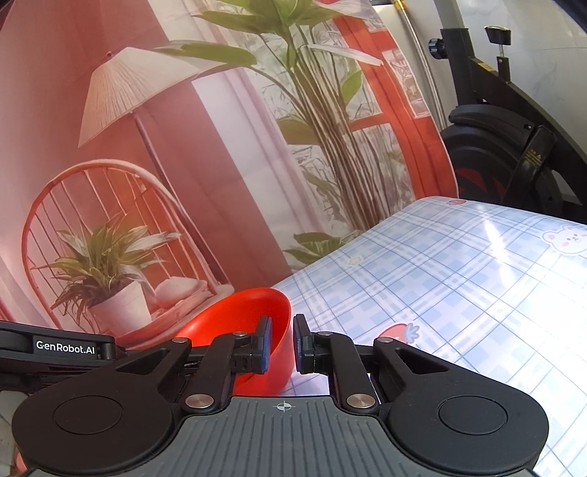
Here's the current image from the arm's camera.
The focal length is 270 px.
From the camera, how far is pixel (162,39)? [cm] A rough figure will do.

32 centimeters

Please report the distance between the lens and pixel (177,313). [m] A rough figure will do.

0.49 meters

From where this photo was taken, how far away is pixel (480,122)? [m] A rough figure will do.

0.40 meters

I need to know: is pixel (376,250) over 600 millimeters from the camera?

no

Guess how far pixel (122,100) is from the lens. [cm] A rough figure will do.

35 centimeters

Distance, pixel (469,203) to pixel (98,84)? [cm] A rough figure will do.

60 centimeters

